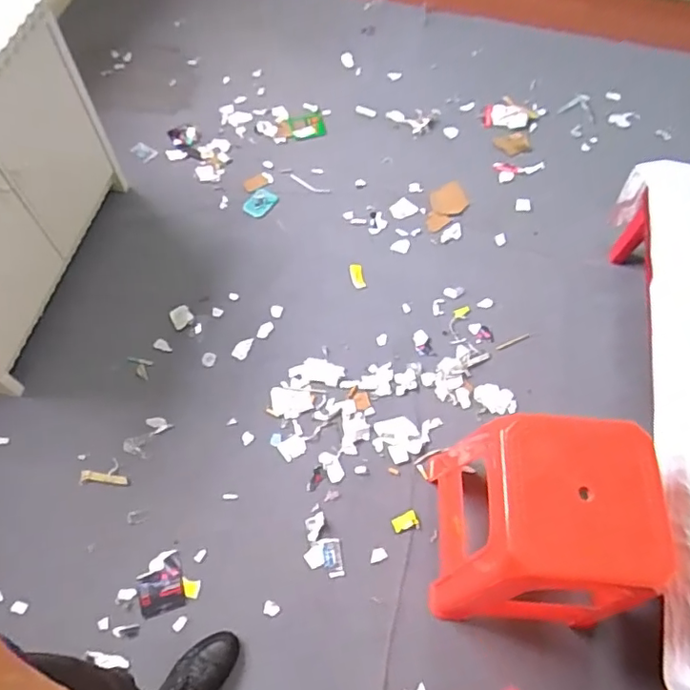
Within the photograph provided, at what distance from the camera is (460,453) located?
4.551ft

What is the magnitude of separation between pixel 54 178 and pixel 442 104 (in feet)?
4.06

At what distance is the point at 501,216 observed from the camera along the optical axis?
67.58 inches

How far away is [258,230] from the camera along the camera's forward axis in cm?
173.7

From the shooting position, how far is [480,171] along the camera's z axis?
1.81 metres

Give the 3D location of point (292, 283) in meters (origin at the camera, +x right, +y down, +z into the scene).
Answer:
(-0.155, -0.180, 1.631)

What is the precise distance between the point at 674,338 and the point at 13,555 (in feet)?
5.19

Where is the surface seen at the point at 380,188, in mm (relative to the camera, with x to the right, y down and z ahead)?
(113, -495, 1761)

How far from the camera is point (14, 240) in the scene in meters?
1.42

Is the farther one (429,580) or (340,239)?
(340,239)

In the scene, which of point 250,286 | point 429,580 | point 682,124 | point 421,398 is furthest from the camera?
point 682,124

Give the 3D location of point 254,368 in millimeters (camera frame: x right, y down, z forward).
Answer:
(-245, 64, 1518)

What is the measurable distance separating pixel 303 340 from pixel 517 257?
67.8 centimetres

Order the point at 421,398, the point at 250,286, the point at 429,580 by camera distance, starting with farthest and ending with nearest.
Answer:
1. the point at 250,286
2. the point at 421,398
3. the point at 429,580

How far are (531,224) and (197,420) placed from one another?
1.14 m

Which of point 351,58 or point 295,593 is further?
point 351,58

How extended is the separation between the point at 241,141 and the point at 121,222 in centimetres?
50.1

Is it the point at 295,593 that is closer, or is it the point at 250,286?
the point at 295,593

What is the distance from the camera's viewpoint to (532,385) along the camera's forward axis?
1481 millimetres

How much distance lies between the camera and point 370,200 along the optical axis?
1.75 m

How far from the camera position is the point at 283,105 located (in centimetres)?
193.2

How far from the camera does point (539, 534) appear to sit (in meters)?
0.89

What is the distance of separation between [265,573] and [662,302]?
43.86 inches
